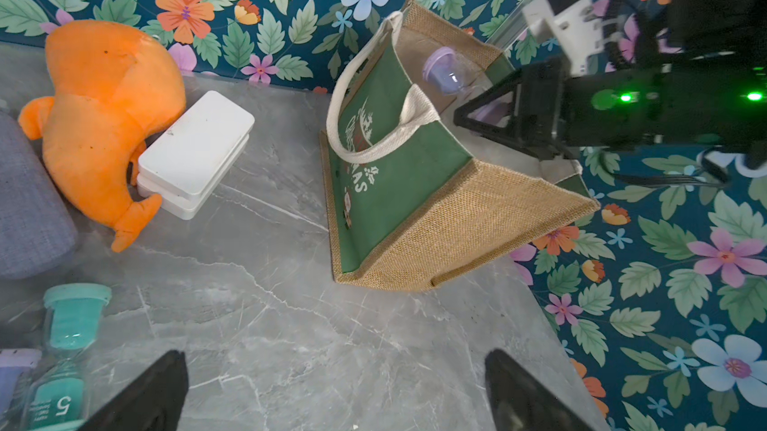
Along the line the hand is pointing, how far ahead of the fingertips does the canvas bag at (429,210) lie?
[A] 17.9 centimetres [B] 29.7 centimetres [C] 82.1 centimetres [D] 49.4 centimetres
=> A
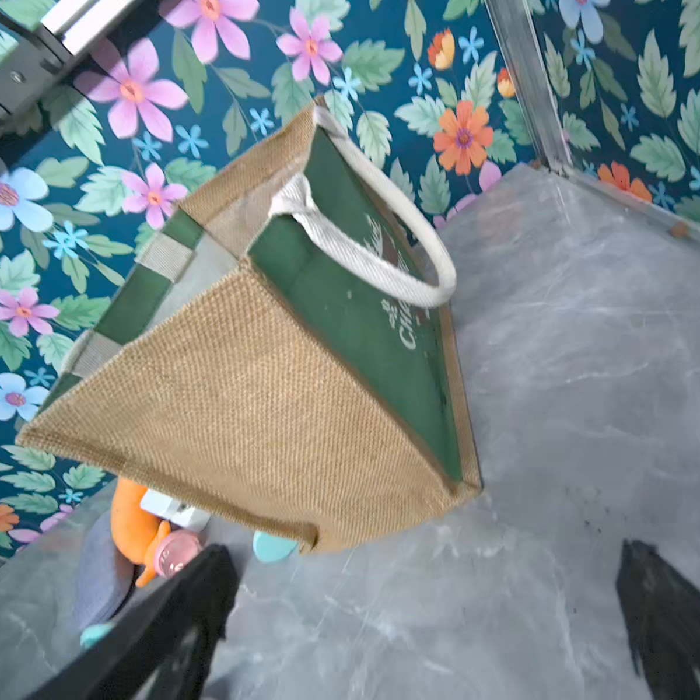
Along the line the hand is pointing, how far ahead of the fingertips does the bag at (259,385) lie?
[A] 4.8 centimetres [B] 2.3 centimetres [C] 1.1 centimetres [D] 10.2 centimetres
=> D
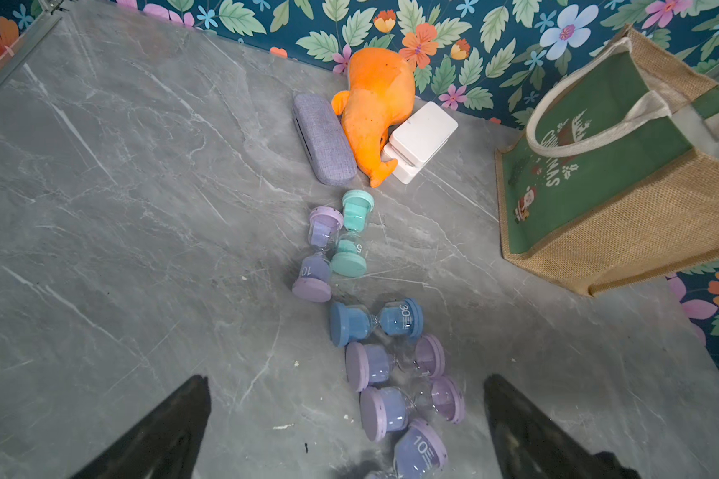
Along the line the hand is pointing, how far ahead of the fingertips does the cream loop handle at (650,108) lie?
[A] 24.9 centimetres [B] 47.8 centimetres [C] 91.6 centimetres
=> A
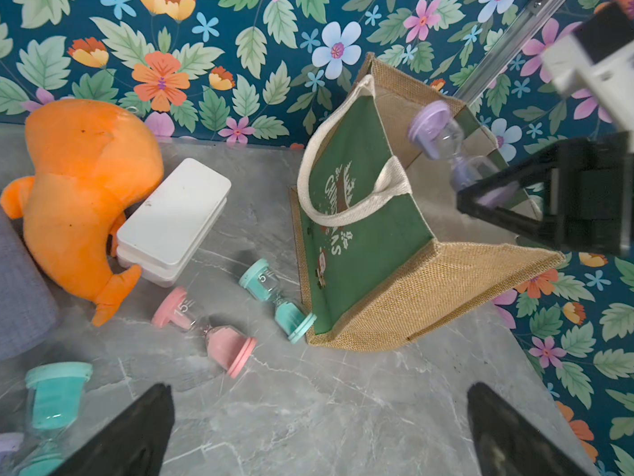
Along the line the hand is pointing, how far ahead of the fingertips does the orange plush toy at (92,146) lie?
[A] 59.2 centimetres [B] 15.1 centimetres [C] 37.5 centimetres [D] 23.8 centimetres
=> D
